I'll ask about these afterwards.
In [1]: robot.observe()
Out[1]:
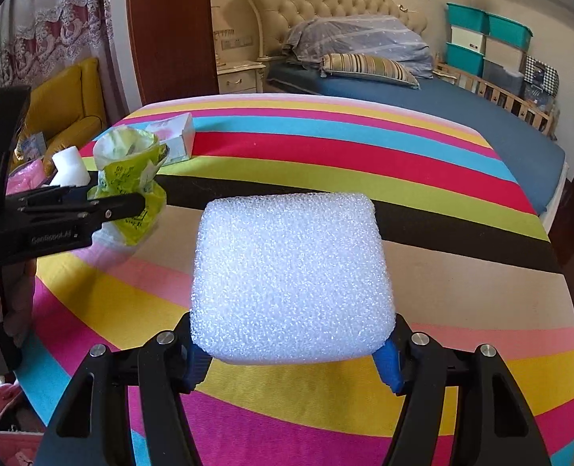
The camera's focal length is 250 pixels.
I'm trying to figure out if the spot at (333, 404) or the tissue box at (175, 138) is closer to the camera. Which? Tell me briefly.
The closer one is the spot at (333, 404).
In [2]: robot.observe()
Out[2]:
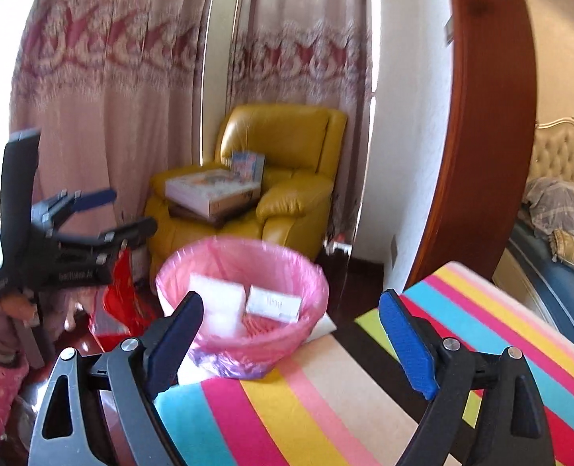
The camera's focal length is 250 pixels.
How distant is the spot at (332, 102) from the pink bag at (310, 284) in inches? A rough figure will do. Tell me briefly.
Looks like 59 inches.
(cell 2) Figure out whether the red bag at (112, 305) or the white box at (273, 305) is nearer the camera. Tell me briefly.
Going with the white box.
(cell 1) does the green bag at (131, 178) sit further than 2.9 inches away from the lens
Yes
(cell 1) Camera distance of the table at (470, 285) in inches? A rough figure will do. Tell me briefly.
It's roughly 6 inches from the lens.
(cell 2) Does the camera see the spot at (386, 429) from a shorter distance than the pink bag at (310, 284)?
Yes
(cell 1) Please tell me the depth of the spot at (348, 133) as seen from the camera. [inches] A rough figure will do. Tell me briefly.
It's 12 inches away.
